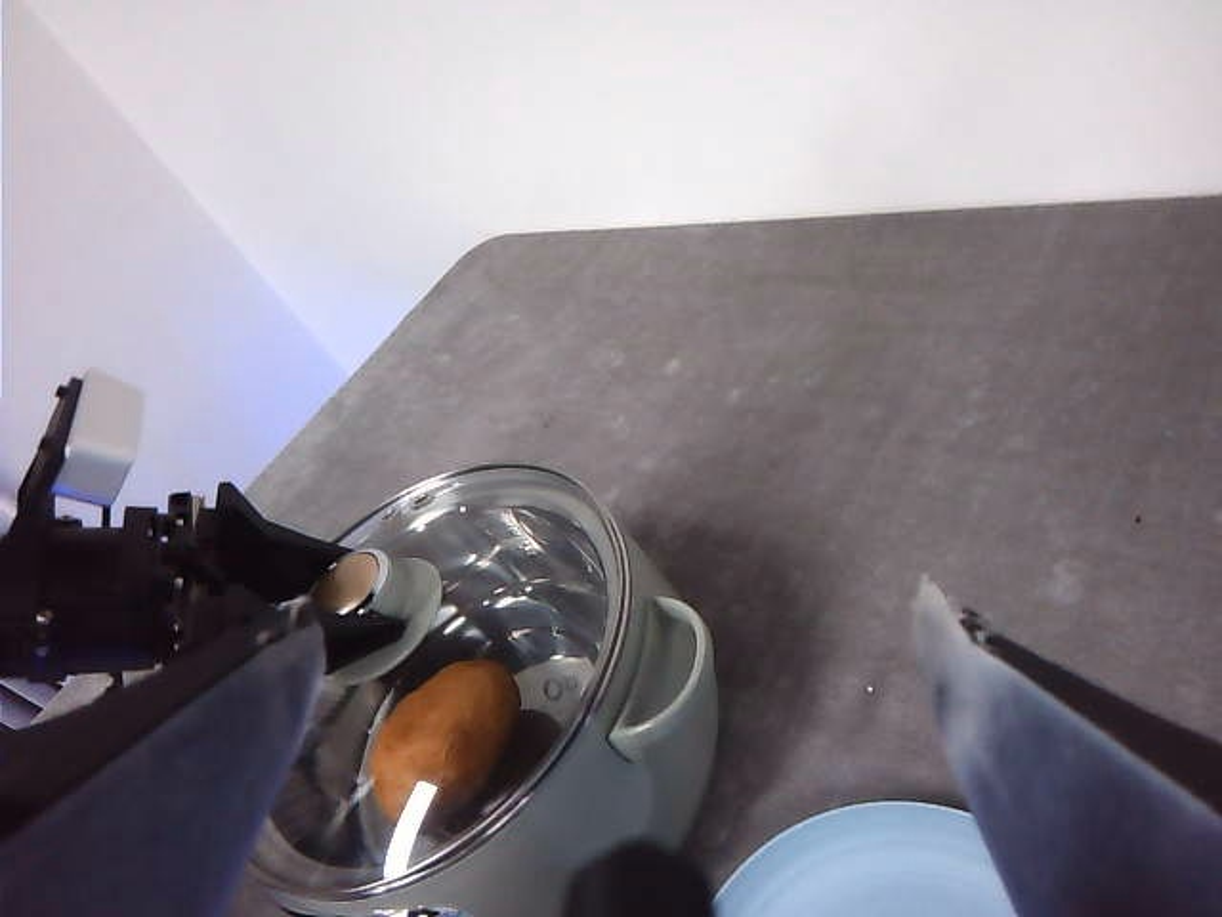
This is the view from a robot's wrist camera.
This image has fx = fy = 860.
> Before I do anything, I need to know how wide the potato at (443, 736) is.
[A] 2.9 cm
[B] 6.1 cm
[B] 6.1 cm
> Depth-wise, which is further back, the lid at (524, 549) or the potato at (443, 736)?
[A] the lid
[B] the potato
[A] the lid
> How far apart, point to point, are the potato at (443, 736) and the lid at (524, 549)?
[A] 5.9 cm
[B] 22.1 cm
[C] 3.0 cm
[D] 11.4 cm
[D] 11.4 cm
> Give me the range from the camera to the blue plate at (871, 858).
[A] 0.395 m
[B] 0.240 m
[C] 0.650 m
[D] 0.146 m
[A] 0.395 m
